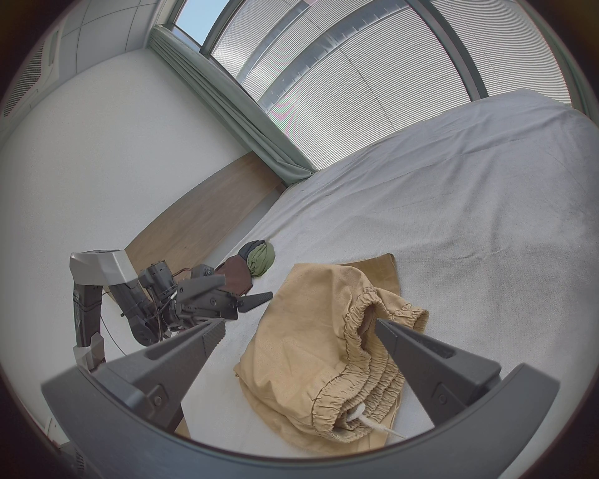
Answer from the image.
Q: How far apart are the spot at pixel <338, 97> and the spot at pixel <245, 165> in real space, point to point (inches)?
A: 34.3 inches
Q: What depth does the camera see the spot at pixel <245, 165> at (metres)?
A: 1.235 metres
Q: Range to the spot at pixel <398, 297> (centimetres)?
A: 15.5 centimetres
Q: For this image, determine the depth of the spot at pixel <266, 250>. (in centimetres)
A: 54.6 centimetres
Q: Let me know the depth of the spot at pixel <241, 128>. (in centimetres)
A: 111.8 centimetres
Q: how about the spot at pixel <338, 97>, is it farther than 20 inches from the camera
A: yes
